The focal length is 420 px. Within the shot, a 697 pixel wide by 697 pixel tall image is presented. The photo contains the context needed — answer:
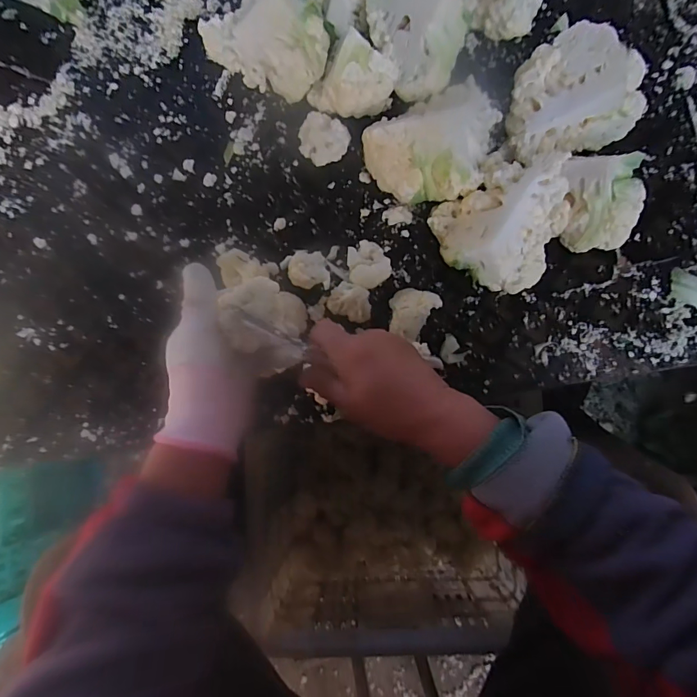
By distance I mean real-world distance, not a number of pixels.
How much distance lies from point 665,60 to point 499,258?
346 mm

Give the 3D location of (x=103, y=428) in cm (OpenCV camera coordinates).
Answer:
(-24.5, 8.0, 42.2)

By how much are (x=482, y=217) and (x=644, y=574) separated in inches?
11.62

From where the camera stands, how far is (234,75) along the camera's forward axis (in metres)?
0.47

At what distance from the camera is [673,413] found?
768 mm

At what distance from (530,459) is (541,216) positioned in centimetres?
24.3

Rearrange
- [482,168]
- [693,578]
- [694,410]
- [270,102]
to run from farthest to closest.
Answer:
[694,410] → [270,102] → [482,168] → [693,578]

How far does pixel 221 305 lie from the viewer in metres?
0.32

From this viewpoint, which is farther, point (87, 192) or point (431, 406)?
point (87, 192)

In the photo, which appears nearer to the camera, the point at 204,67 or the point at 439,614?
the point at 204,67

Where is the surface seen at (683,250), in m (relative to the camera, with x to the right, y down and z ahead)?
(0.360, -0.105, 0.453)

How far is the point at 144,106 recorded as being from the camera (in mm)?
469

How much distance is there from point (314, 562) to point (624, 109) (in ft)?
2.36

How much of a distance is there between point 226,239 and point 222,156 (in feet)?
0.31

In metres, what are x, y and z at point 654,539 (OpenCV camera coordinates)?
(0.183, 0.114, 0.252)

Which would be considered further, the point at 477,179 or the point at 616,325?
the point at 616,325

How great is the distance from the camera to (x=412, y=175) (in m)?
0.40

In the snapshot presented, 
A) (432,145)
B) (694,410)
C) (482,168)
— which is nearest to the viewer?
(432,145)

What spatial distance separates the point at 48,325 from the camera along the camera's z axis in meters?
0.44

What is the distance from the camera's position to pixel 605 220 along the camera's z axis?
0.39 metres

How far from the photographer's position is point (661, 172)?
461mm

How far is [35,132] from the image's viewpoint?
1.539 feet

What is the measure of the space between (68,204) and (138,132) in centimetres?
11.0
